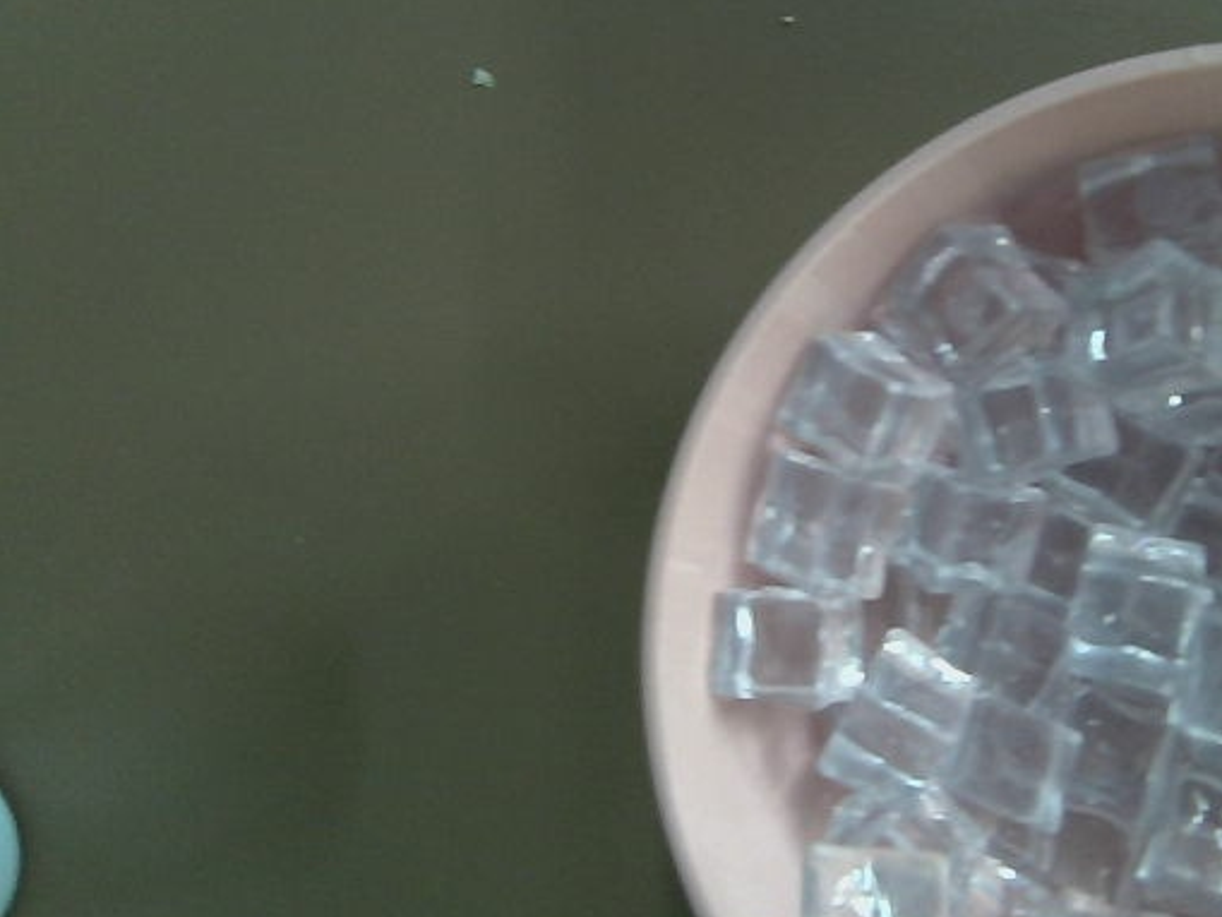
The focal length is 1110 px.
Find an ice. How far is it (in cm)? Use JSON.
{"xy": [783, 642], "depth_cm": 20.4}
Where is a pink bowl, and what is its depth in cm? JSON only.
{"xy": [743, 795], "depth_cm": 20.8}
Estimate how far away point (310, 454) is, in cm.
30.7
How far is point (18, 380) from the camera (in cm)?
32.4
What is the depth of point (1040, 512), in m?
0.217
